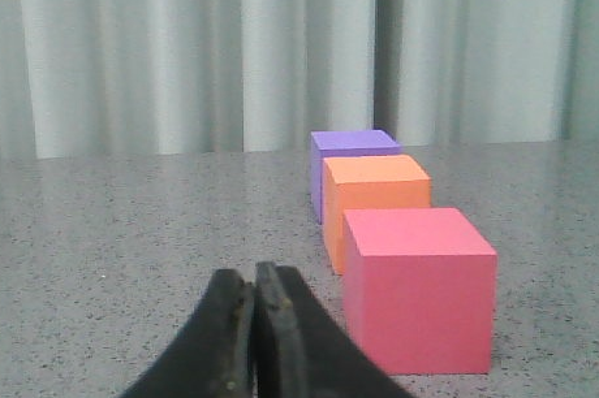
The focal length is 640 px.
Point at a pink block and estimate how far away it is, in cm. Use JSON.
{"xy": [421, 277], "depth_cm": 28.8}
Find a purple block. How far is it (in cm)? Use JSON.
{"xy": [324, 142], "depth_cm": 49.9}
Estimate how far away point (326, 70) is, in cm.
71.8
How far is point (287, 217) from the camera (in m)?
0.510
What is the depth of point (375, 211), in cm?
34.0
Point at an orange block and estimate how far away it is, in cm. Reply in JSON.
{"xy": [388, 181], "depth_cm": 39.0}
